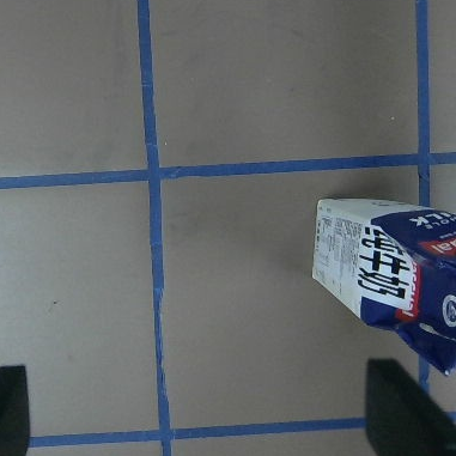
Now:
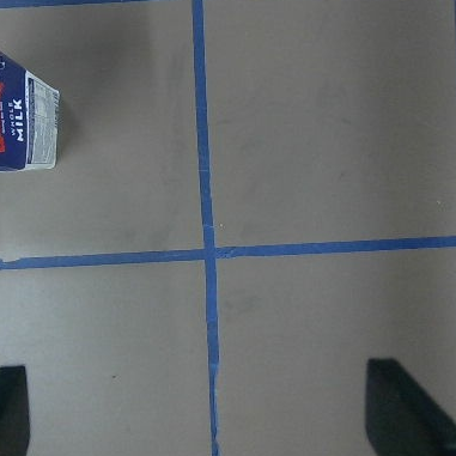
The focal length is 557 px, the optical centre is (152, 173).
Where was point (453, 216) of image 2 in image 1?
[407, 133]
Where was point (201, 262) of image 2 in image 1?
[145, 183]
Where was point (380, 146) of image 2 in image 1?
[332, 59]
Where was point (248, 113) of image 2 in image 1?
[193, 23]
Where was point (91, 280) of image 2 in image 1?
[29, 203]
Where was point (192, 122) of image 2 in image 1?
[133, 34]
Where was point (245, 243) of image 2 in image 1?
[191, 163]
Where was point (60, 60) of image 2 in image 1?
out of view
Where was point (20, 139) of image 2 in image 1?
moved
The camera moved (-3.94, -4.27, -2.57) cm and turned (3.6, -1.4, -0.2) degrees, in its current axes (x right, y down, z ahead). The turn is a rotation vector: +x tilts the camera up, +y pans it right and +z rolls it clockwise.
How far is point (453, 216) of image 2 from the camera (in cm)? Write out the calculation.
Same point in image 1: (407, 133)
Lens distortion: small
Without the rotation = (407, 133) rotated by (-3.6, 1.4, 0.2) degrees = (423, 169)
Parallax in y = 169 - 216 = -47 px
Pixels from centre = 169 - 173 = -4 px
Depth = (focal length * move down - pixels from centre * move ahead) / parallax = (557 * (-4.27) - (-4) * (-2.57)) / (-47) = (-2378.39 - 10.28) / (-47) = -2388.67 / (-47) = 50.8 cm
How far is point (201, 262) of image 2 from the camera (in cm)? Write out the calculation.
Same point in image 1: (145, 183)
Lens distortion: small
Without the rotation = (145, 183) rotated by (-3.6, 1.4, 0.2) degrees = (159, 218)
Parallax in y = 218 - 262 = -44 px
Pixels from centre = 218 - 173 = 45 px
Depth = (focal length * move down - pixels from centre * move ahead) / parallax = (557 * (-4.27) - 45 * (-2.57)) / (-44) = (-2378.39 - (-115.65)) / (-44) = -2262.74 / (-44) = 51.4 cm
